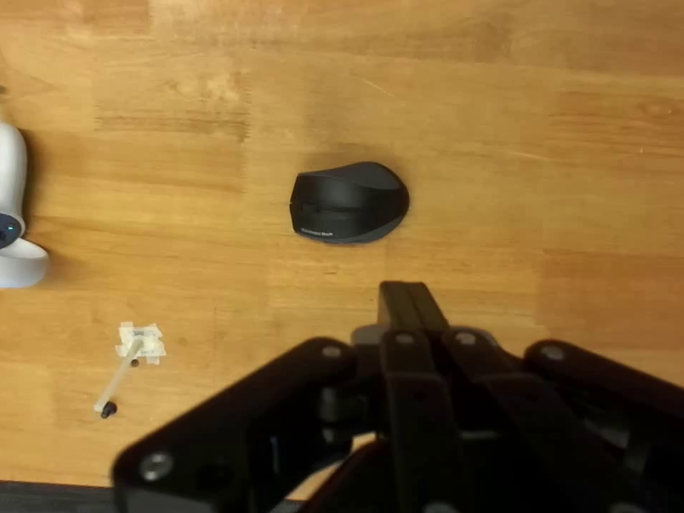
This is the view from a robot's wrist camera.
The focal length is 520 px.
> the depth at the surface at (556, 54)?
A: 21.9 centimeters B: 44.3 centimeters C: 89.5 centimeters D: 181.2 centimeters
B
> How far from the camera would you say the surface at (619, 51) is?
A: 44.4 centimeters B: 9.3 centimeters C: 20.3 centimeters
A
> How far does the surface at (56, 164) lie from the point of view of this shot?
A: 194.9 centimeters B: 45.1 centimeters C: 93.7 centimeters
B
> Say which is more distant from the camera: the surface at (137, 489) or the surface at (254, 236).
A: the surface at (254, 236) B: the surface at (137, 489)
A
